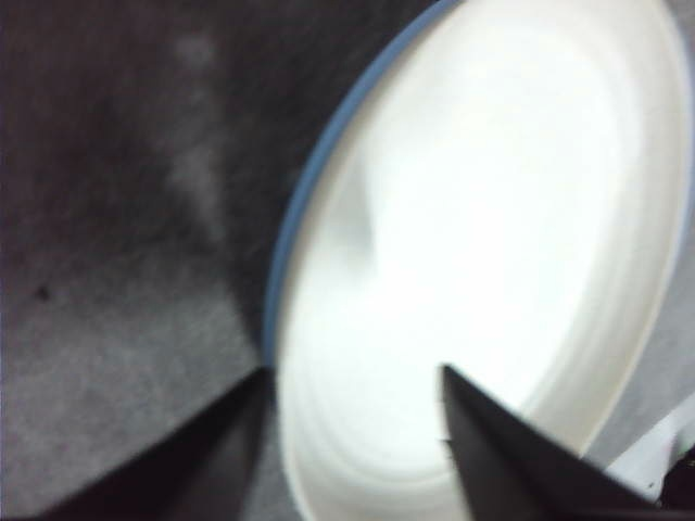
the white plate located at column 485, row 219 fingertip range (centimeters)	8.1
